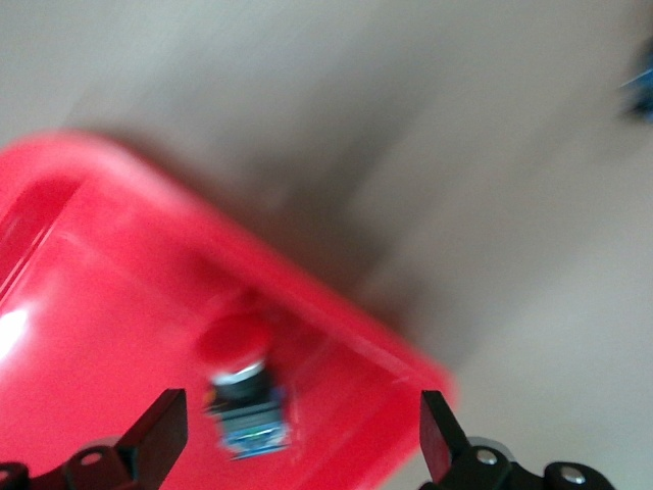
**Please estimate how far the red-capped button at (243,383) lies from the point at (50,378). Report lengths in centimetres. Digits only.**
11.0

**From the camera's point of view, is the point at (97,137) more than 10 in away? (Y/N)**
N

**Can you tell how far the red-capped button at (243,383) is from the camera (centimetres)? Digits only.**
21.7

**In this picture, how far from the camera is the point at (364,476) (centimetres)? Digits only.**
27.9

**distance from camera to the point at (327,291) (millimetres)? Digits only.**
228

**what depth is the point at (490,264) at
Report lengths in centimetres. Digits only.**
24.3

